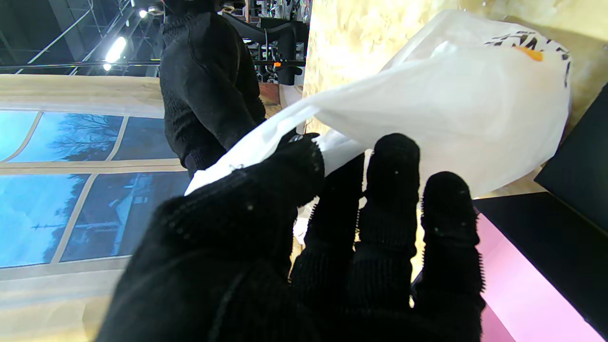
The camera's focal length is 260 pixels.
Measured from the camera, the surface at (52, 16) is 315.9 centimeters away.
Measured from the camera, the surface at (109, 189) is 58.3 centimeters away.
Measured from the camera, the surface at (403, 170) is 10.4 centimeters away.
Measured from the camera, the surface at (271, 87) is 119.1 centimeters away.
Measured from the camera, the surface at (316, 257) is 11.7 centimeters away.
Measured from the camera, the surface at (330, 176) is 12.7 centimeters away.
